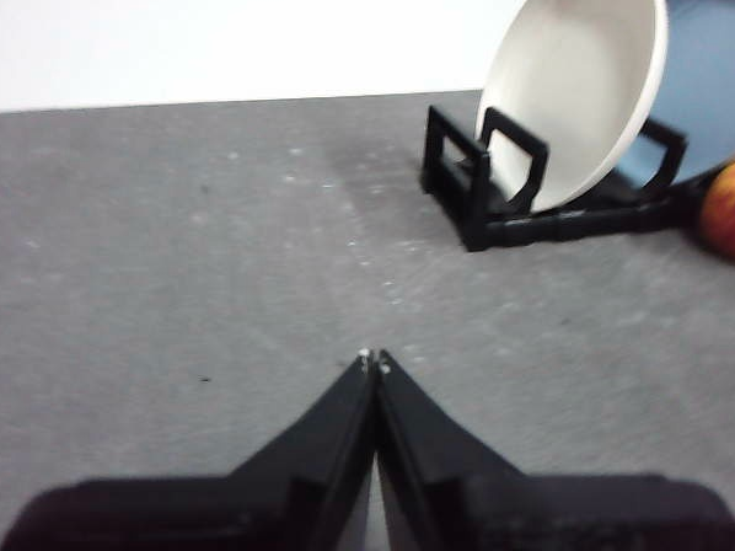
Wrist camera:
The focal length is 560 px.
- end effector approach offset of the rack @ (488, 196): 31.2cm
- the rack @ (488, 196) left/right of gripper: Right
